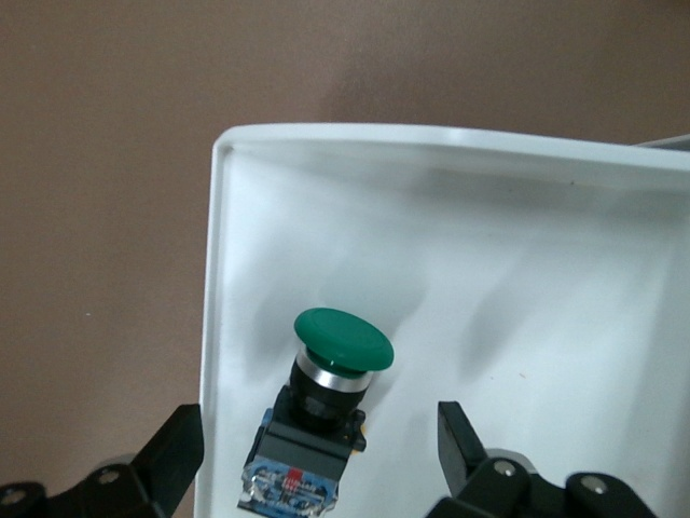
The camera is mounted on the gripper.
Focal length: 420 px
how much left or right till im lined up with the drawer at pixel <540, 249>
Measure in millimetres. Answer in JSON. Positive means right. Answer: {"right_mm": 98}
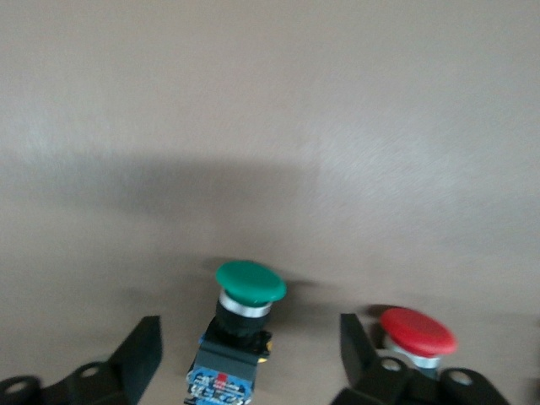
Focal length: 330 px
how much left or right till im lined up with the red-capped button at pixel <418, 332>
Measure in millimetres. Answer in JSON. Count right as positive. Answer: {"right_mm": 89}
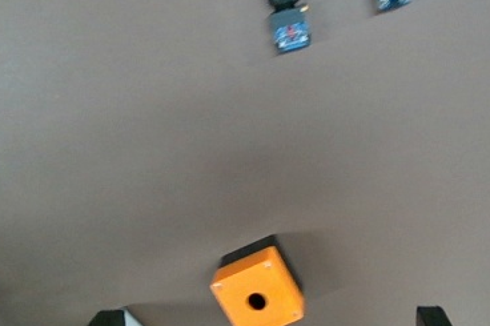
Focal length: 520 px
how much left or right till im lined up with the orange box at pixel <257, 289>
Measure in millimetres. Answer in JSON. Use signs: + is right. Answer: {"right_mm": -36}
